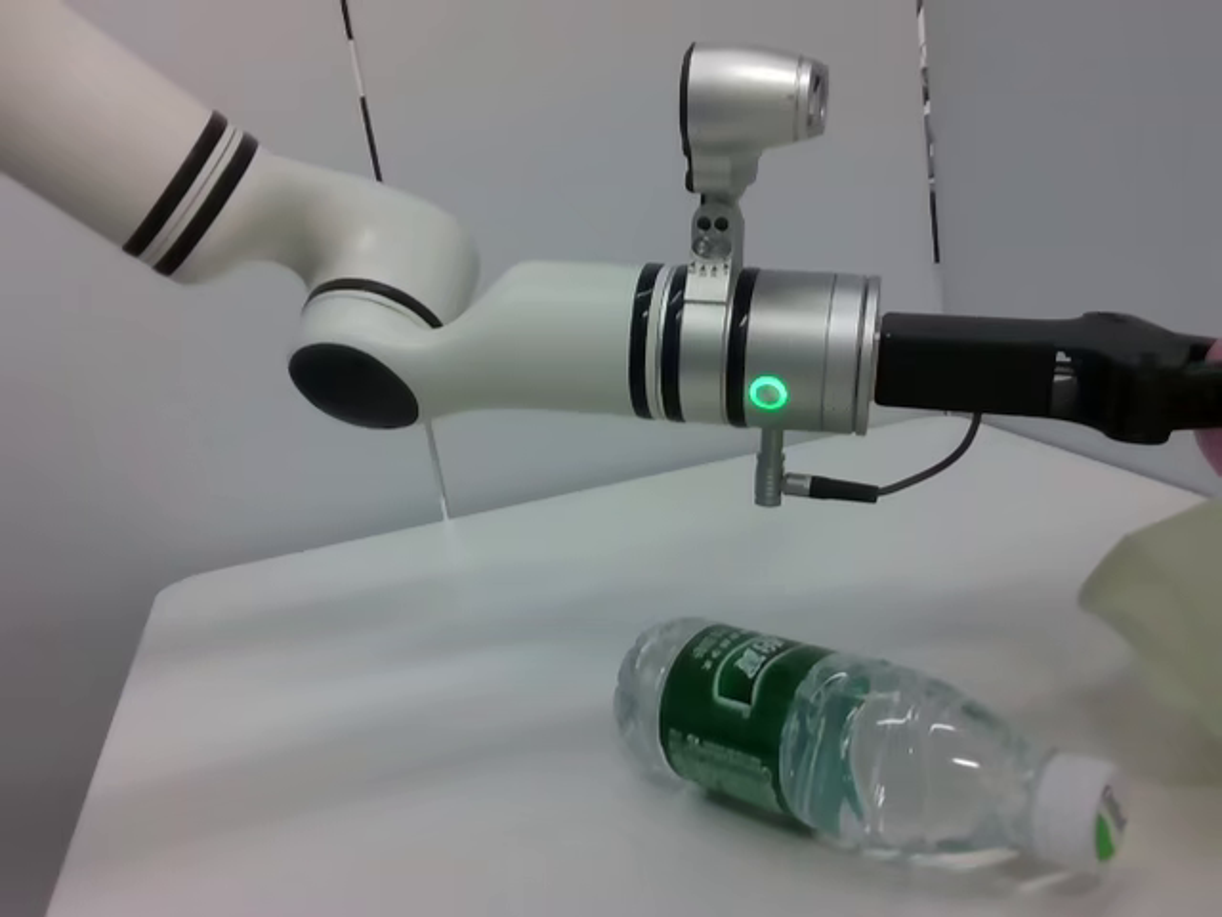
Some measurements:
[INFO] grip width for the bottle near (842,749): 0.062 m
